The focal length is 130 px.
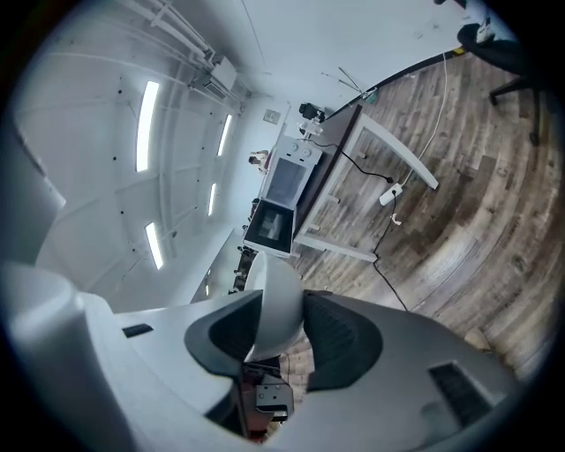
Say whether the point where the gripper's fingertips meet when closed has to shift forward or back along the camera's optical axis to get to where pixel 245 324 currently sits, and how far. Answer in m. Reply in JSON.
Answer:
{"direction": "back", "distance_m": 0.037}

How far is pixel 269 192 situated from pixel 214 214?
5.35m

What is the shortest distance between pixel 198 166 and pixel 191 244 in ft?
9.10

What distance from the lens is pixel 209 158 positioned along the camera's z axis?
3.92m

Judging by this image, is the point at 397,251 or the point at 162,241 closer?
the point at 397,251

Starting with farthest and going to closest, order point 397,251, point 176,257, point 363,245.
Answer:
point 176,257 → point 363,245 → point 397,251

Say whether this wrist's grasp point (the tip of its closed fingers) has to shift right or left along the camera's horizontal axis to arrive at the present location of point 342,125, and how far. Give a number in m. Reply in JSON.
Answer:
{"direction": "right", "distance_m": 0.290}

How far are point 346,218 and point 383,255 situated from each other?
2.386ft

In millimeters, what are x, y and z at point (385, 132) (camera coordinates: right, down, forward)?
(470, -431, 454)

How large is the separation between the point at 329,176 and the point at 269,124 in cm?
479.5

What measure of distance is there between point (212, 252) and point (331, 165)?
16.361 feet

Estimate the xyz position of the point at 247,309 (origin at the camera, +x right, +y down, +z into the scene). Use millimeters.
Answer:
(-22, 51, 71)

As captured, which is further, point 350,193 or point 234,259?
point 234,259

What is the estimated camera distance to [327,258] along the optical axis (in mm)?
1691

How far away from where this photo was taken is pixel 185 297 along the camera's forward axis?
10.415 ft

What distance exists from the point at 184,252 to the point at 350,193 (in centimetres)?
515.2

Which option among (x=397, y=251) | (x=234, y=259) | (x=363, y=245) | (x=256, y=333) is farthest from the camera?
(x=234, y=259)

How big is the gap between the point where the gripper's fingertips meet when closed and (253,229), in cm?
58.9

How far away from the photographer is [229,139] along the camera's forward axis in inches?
165.04

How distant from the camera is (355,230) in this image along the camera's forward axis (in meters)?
1.33

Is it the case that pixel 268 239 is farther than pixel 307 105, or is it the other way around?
pixel 307 105

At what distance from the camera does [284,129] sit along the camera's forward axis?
4.07m

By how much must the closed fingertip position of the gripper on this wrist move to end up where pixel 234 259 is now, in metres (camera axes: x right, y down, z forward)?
(-1.903, 1.241, 4.805)

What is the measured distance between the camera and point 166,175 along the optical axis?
245.2cm

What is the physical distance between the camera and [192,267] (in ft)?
12.54

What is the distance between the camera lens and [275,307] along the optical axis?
8.5cm

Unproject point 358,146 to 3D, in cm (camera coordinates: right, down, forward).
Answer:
(108.1, -114.8, 160.9)
